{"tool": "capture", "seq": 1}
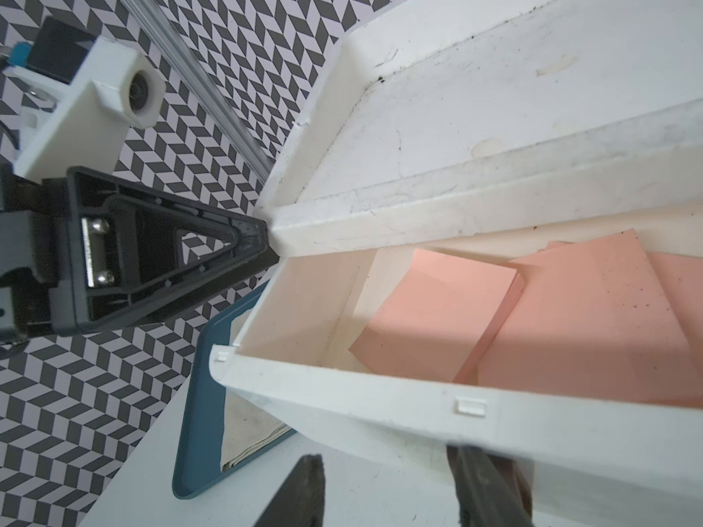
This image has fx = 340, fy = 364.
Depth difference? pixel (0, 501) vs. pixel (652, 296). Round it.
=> 35 centimetres behind.
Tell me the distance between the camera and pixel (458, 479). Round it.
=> Roughly 8 centimetres from the viewpoint.
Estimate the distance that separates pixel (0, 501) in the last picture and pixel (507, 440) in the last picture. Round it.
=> I'd say 70 centimetres.
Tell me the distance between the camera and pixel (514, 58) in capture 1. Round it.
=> Pixel (514, 58) in capture 1 sits about 18 centimetres away.
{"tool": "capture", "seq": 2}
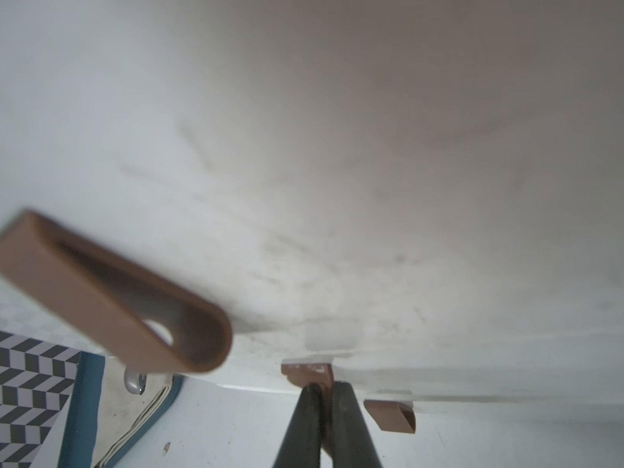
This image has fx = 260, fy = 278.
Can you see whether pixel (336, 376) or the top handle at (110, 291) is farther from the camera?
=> Pixel (336, 376) is the farther one.
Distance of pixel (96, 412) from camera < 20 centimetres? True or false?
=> False.
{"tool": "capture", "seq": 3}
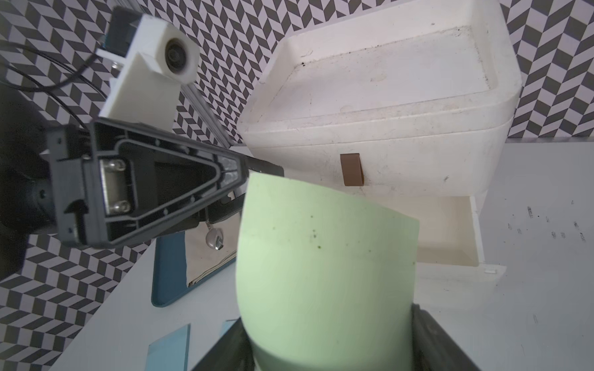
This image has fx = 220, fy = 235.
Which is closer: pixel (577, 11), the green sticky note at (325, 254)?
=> Looks like the green sticky note at (325, 254).
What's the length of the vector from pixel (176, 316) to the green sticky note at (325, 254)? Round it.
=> The distance is about 49 centimetres.
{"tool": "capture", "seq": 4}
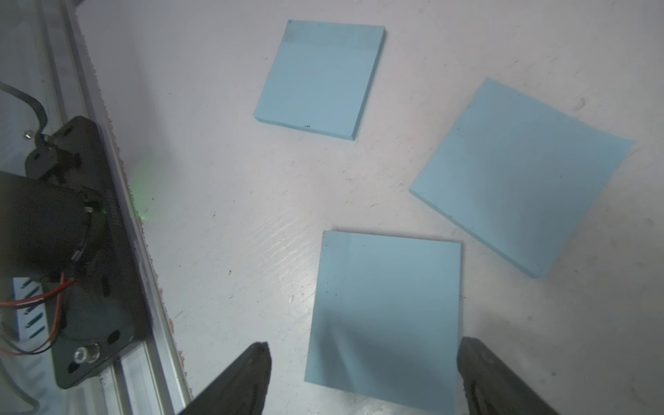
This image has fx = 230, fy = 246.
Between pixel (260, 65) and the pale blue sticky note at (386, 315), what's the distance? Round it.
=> I get 20 centimetres.
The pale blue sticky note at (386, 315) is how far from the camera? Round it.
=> Roughly 13 centimetres.
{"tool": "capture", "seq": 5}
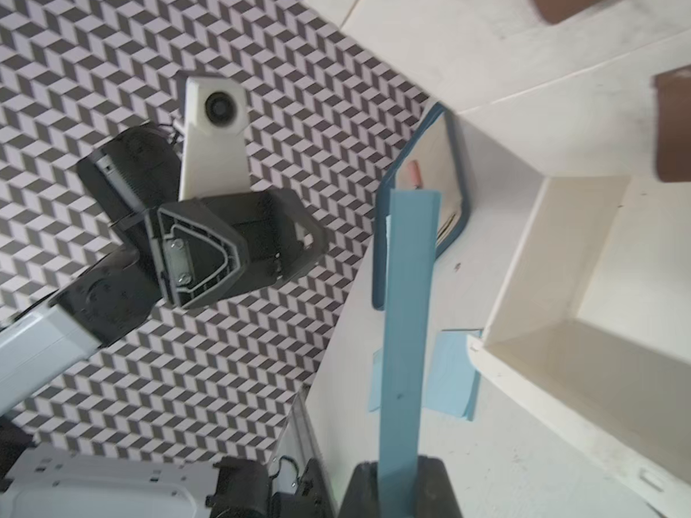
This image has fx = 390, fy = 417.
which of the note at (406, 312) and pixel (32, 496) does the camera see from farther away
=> I think pixel (32, 496).
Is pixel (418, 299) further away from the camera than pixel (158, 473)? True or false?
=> False.
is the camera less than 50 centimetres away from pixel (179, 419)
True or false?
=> False.
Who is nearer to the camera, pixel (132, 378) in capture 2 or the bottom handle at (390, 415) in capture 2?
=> The bottom handle at (390, 415) in capture 2 is closer.
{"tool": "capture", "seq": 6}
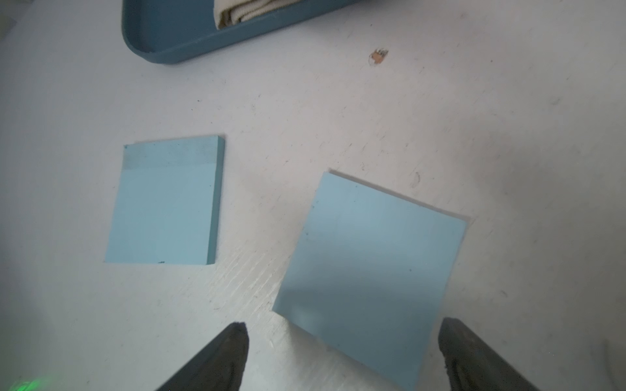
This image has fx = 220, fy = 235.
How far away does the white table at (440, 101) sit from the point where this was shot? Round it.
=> Maybe 12 centimetres.
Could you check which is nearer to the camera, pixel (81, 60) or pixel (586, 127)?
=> pixel (586, 127)
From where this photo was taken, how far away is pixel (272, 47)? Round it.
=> 15 centimetres, roughly.
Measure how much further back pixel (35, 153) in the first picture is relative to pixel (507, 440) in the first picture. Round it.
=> About 8 centimetres further away.
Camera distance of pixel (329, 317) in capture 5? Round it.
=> Around 78 centimetres.
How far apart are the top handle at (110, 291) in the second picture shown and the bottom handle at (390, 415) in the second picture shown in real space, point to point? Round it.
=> They're about 15 centimetres apart.
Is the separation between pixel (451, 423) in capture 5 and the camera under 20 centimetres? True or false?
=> False.
